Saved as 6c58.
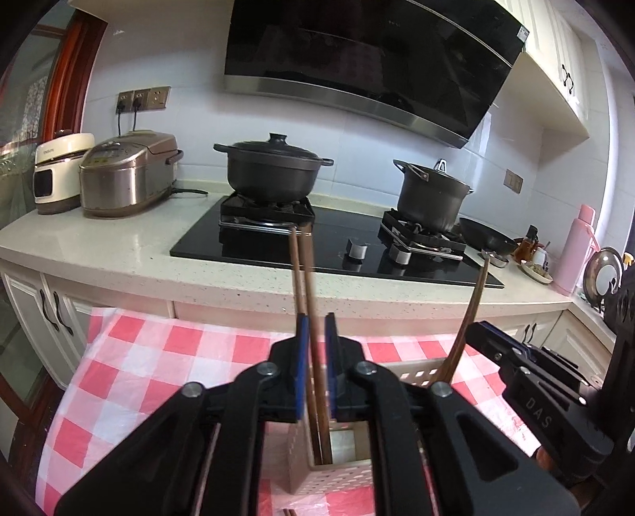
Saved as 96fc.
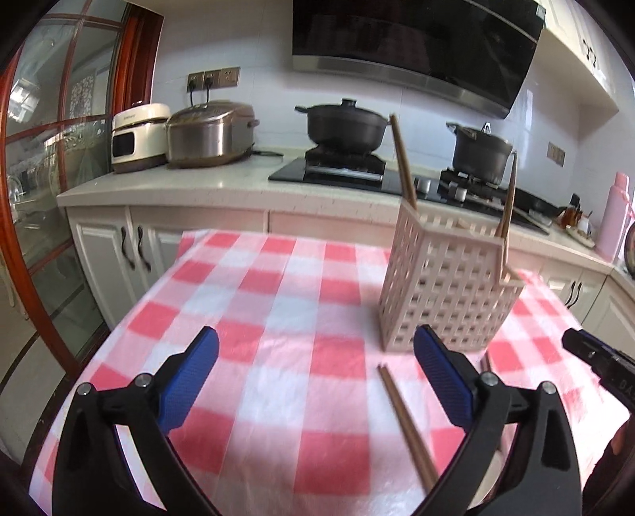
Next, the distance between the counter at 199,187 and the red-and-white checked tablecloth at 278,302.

30.3 cm

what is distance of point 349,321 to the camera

28.9 cm

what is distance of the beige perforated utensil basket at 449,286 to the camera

19.7 cm

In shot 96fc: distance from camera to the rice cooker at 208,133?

57.5 cm

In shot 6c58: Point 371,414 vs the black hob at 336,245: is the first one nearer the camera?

yes

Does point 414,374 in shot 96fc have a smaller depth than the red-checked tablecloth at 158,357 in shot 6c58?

yes

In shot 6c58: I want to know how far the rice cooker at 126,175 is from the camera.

43.1 cm

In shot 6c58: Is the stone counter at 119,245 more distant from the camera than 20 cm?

yes

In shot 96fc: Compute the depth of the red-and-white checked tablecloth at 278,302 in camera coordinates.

31.0 cm

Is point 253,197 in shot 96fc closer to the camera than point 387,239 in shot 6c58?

yes

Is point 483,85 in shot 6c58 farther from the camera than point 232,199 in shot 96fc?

yes

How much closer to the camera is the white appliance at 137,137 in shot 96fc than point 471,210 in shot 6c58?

43.3 cm

